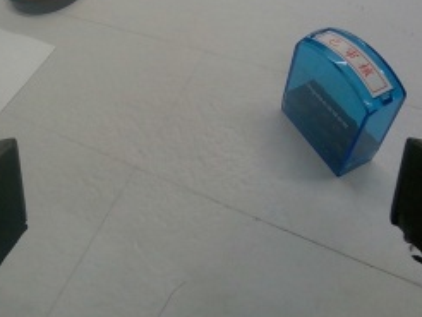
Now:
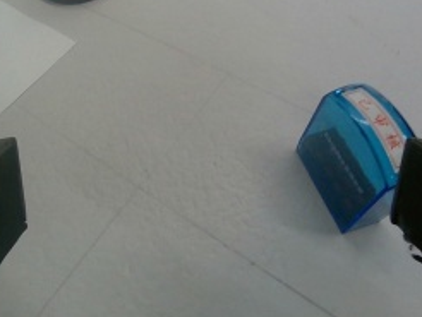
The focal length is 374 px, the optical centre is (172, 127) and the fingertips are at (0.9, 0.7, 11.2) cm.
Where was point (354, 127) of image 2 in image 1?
[329, 66]
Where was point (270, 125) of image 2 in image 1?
[253, 91]
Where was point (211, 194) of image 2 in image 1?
[207, 162]
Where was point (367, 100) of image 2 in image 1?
[336, 39]
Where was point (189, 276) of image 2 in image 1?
[197, 241]
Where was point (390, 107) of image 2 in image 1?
[359, 42]
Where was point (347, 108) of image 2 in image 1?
[320, 50]
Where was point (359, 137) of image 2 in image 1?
[335, 74]
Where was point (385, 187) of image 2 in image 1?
[365, 115]
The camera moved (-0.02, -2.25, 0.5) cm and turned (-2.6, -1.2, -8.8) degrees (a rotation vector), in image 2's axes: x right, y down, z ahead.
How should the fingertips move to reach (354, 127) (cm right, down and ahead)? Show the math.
Same point in image 1: (329, 66)
Lens distortion: small
Corrected for the turn = (329, 66) rotated by (2.6, 1.2, 8.8) degrees = (348, 74)
Parallax in y = 74 - 127 = -53 px
Pixels from centre = 74 - 127 = -53 px
Depth = (focal length * move down - pixels from centre * move ahead) / parallax = (374 * (-2.25) - (-53) * 0.5) / (-53) = (-841.5 - (-26.5)) / (-53) = -815 / (-53) = 15.4 cm
Right of the camera = (x - centre x) * depth / focal length = (354 - 172) * 15.4 / 374 = 7.5 cm
Down from the camera = (y - centre y) * depth / focal length = (127 - 127) * 15.4 / 374 = 0.0 cm
From the fingertips = (right, down, depth) - fingertips = (7.5, 0.0, 15.4) - (0.9, 0.7, 11.2) = (6.6, -0.7, 4.2) cm
Would closing now pinch that exact spot? no
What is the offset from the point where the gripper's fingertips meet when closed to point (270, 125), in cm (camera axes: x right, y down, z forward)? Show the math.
Same point in image 1: (253, 91)
Lens distortion: small
Corrected for the turn = (253, 91) rotated by (2.6, 1.2, 8.8) degrees = (268, 87)
Parallax in y = 87 - 125 = -38 px
Pixels from centre = 87 - 127 = -40 px
Depth = (focal length * move down - pixels from centre * move ahead) / parallax = (374 * (-2.25) - (-40) * 0.5) / (-38) = (-841.5 - (-20)) / (-38) = -821.5 / (-38) = 21.6 cm
Right of the camera = (x - centre x) * depth / focal length = (270 - 172) * 21.6 / 374 = 5.7 cm
Down from the camera = (y - centre y) * depth / focal length = (125 - 127) * 21.6 / 374 = -0.1 cm
From the fingertips = (right, down, depth) - fingertips = (5.7, -0.1, 21.6) - (0.9, 0.7, 11.2) = (4.8, -0.8, 10.4) cm
Would closing now pinch that exact spot? no
